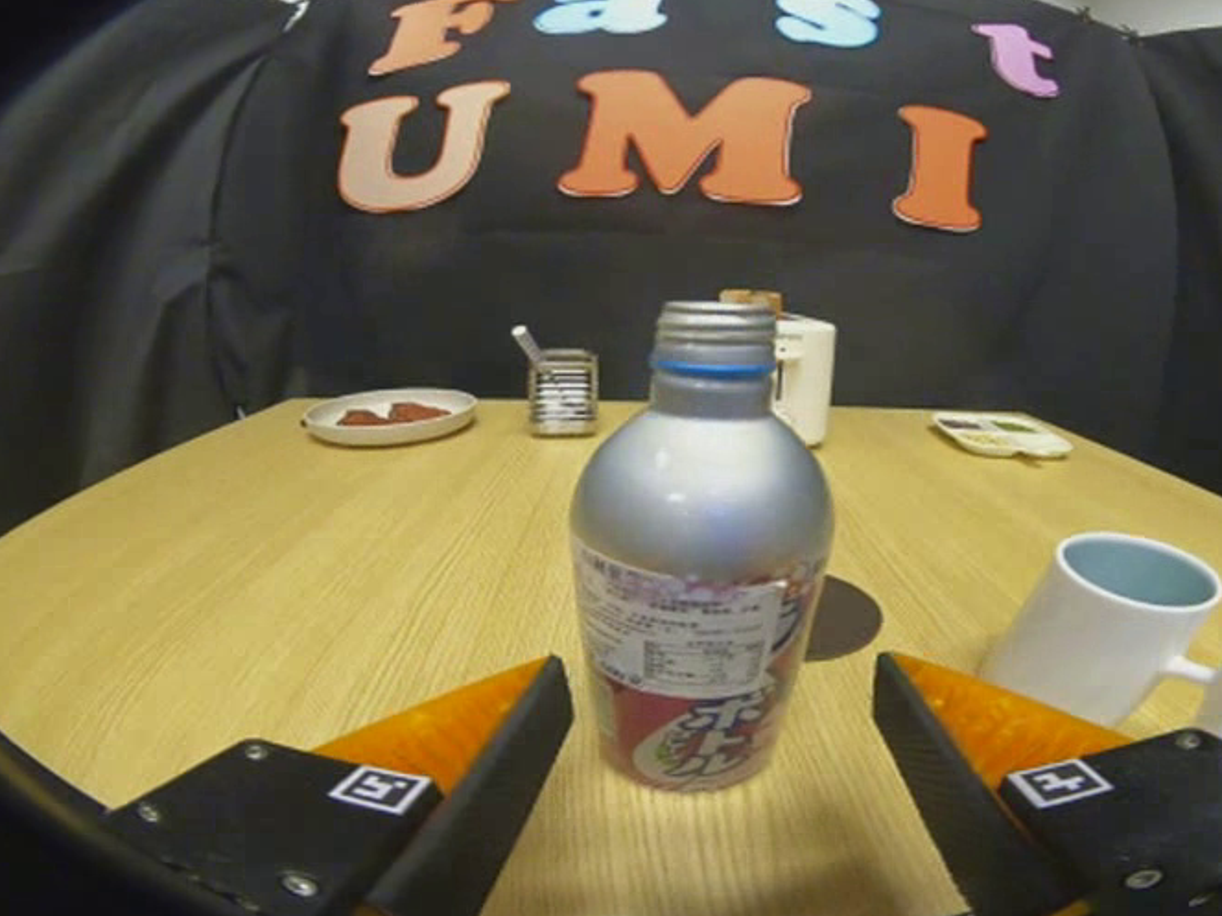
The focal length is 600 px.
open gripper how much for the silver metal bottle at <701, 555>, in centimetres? 6.1 cm
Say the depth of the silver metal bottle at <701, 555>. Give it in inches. 5.1 in
